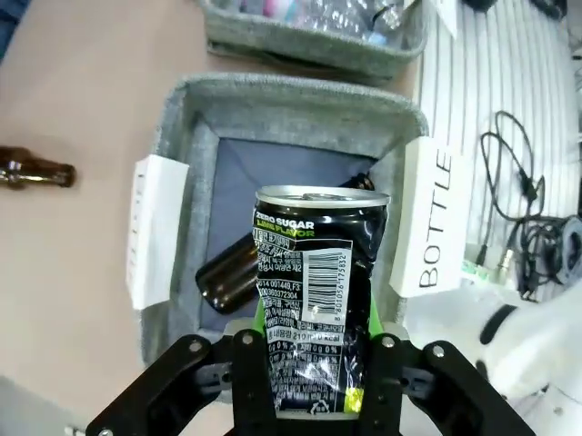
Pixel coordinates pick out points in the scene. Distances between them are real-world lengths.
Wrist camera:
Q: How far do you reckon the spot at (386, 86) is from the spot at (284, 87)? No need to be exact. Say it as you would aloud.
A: seventeen centimetres
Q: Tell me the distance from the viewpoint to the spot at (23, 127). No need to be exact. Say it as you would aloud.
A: thirty-two centimetres
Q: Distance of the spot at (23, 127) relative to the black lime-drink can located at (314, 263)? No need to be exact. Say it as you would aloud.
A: forty-five centimetres
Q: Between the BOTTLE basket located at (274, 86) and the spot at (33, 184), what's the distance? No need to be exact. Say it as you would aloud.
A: thirty-three centimetres
